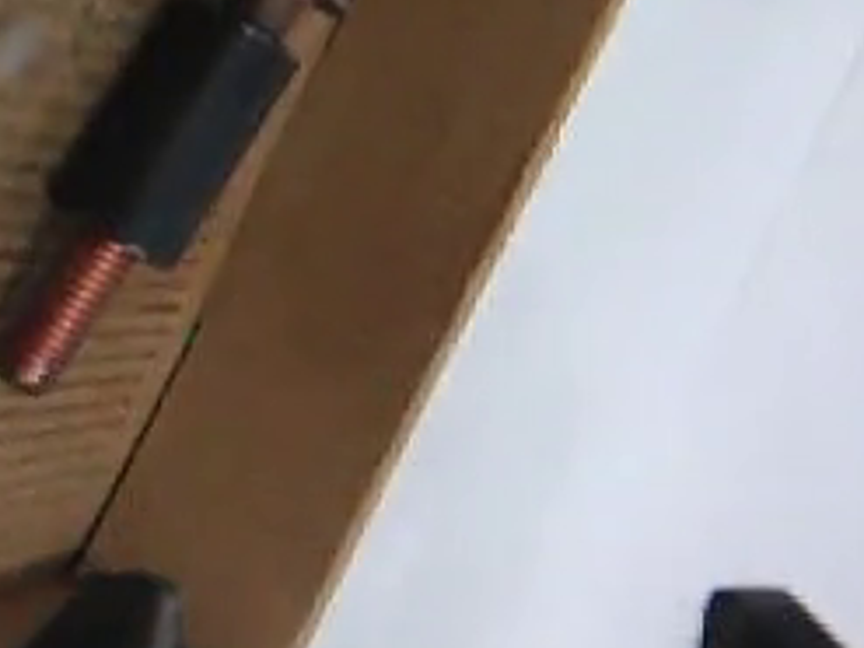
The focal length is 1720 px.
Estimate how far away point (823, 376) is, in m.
0.714
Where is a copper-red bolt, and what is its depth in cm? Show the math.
Position in the image: (43, 334)
Edges: (13, 382), (108, 239)
Span in the image = √((108 − 13)² + (382 − 239)²) = 172 px
Physical span ≈ 2.2 cm
Depth = focal length × physical span / span in the image = 1720 × 2.2 / 172 = 22.0 cm
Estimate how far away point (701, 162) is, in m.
0.563
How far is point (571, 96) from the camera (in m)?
0.263
